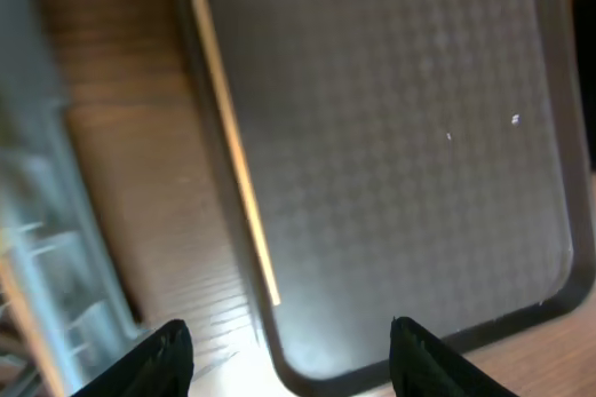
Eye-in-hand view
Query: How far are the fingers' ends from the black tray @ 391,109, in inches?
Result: 9.1 inches from the fingertips.
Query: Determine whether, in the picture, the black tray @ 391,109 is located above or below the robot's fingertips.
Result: The black tray @ 391,109 appears above the robot's fingertips in the picture.
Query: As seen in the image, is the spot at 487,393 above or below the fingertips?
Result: In the image, the spot at 487,393 is below the fingertips.
